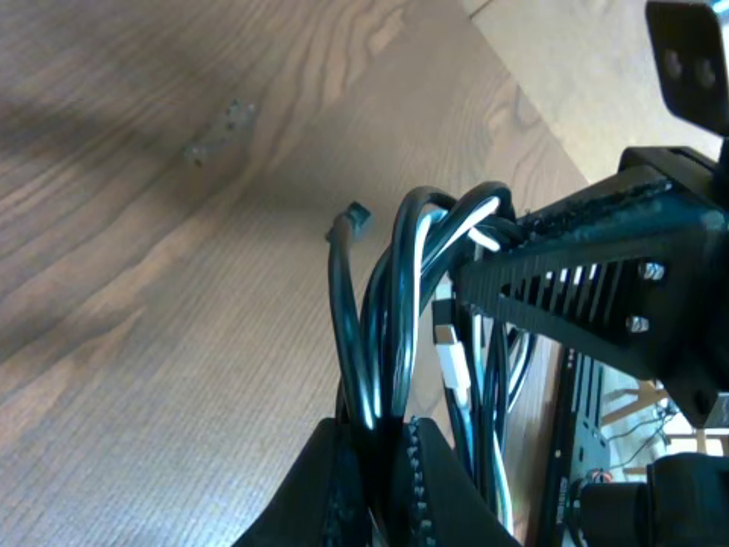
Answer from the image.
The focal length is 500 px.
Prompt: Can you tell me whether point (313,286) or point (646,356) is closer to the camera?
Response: Going with point (646,356).

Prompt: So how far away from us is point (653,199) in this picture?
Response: Point (653,199) sits about 16.6 cm away.

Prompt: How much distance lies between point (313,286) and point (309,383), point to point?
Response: Approximately 7.3 cm.

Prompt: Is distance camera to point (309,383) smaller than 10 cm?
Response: No.

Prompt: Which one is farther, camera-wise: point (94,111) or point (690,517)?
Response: Point (690,517) is deeper.

